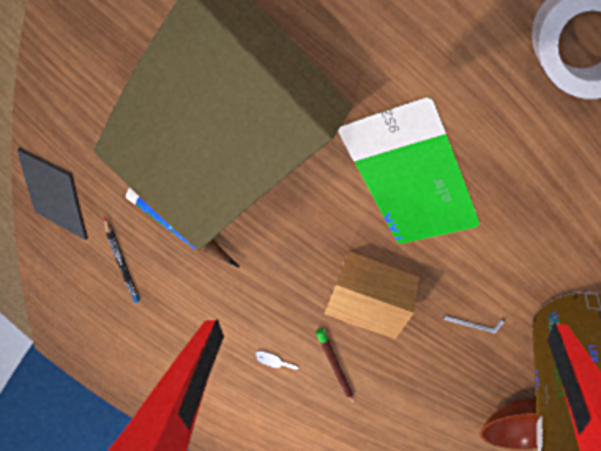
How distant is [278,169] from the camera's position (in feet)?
0.643

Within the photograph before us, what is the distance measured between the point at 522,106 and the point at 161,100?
17.9cm

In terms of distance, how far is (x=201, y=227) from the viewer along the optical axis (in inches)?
9.62

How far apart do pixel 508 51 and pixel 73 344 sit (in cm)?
78.4

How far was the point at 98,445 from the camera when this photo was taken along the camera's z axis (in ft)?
2.667

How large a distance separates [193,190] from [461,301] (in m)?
0.193

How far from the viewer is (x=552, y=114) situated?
165mm

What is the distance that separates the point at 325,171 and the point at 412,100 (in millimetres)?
68

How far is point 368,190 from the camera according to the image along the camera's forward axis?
0.234 m

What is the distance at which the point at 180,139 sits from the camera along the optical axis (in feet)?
0.673

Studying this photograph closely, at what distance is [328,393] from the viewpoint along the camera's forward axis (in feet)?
1.391

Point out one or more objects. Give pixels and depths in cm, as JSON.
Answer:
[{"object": "box", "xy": [216, 112], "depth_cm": 18.7}, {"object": "pen", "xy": [335, 361], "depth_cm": 35.9}, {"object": "hex key", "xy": [475, 325], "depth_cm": 27.5}, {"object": "block", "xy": [373, 295], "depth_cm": 24.8}, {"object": "card", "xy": [410, 171], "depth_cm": 21.5}, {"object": "can", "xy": [552, 410], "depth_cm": 18.2}]

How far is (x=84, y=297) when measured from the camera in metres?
0.487

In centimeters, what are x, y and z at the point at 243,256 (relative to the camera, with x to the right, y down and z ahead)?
(-4.4, 2.3, 31.1)

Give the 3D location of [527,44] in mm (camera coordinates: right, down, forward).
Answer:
(99, -83, 150)
